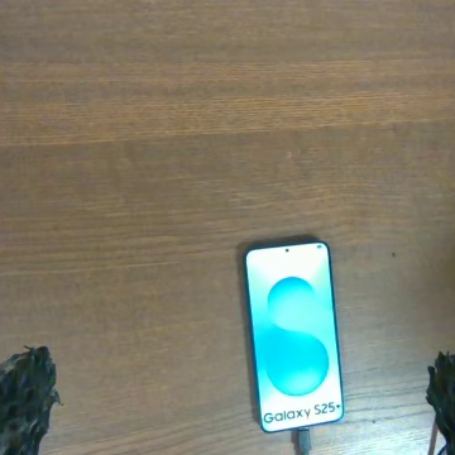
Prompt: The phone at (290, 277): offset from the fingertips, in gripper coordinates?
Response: 3.5 centimeters right, 12.1 centimeters down, 22.8 centimeters forward

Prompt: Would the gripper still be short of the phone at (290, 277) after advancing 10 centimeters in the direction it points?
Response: yep

